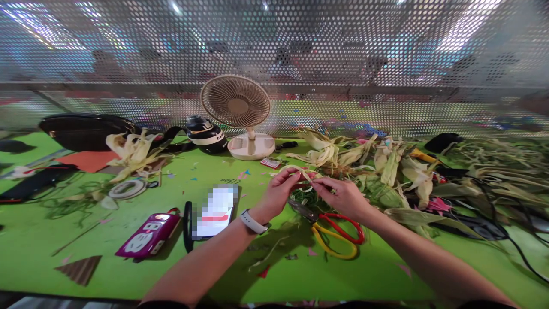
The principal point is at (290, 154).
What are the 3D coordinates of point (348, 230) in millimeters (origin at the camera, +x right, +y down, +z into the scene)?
(137, 236, 315)

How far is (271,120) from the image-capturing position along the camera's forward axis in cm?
64.4

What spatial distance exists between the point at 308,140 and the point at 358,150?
0.205 metres

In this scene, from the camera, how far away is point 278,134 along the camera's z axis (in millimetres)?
658

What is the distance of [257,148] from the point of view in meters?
0.529

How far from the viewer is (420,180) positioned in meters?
0.401

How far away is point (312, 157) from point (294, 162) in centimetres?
7.8

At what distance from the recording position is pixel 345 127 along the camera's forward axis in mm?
692

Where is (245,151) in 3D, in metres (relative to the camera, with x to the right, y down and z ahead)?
(-0.173, -0.017, 0.519)

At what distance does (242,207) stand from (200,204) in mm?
118

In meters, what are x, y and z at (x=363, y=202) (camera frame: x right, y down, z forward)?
(0.128, 0.111, 0.233)

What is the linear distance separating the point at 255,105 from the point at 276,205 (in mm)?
377

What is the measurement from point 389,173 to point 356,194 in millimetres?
265

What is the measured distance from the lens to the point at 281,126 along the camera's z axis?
0.658 metres

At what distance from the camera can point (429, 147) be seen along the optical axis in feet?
1.958

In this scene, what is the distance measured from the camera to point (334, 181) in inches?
9.96

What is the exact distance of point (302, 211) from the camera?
1.151 ft

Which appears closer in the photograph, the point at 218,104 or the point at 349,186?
the point at 349,186

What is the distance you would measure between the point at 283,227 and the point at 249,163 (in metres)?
0.297
